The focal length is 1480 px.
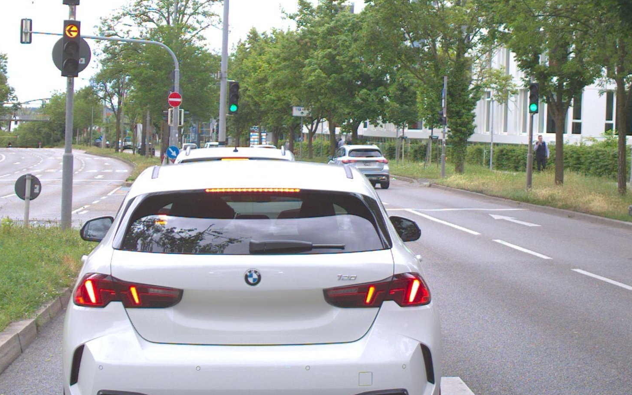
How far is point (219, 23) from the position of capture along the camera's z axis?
3112 inches

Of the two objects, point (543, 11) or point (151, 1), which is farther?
point (151, 1)

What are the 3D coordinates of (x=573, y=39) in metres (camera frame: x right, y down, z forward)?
(6.69, -4.07, 38.55)

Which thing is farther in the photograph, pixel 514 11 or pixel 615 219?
pixel 514 11

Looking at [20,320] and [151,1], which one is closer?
[20,320]

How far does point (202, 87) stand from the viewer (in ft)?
212

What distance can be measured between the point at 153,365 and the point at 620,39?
3322 cm

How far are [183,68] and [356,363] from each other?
2324 inches

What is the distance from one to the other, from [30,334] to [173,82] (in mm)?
53802

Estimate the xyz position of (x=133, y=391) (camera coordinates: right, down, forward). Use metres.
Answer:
(-0.80, 0.85, 6.48)

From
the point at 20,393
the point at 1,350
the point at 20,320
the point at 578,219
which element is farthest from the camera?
the point at 578,219

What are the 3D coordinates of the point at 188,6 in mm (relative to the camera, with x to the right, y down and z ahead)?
(-6325, -9431, 73227)

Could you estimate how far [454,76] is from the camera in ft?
211

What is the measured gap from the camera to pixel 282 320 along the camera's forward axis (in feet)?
21.7

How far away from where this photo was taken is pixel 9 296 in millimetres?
12622

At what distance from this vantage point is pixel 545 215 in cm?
3459

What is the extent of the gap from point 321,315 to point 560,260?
49.8 feet

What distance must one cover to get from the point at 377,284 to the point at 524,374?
4076mm

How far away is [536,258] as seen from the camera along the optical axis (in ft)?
70.3

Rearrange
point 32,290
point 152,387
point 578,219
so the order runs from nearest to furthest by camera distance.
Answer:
1. point 152,387
2. point 32,290
3. point 578,219

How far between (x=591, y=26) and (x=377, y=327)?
1386 inches

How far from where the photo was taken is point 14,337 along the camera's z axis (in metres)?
11.0

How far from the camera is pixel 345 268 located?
6.51 meters
